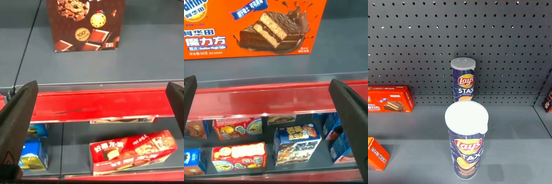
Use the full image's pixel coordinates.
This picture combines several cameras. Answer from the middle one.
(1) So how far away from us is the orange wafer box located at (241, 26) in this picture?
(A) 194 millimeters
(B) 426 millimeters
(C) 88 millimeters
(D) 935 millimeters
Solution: A
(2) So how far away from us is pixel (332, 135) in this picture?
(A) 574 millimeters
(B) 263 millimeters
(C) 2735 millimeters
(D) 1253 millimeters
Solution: A
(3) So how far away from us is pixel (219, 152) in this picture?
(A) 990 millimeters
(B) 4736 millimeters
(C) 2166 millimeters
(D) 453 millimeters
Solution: D
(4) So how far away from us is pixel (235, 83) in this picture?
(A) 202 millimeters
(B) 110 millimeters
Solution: A
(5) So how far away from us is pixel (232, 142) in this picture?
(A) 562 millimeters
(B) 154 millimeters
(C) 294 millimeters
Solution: A
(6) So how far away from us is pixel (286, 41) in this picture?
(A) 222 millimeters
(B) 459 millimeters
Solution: A
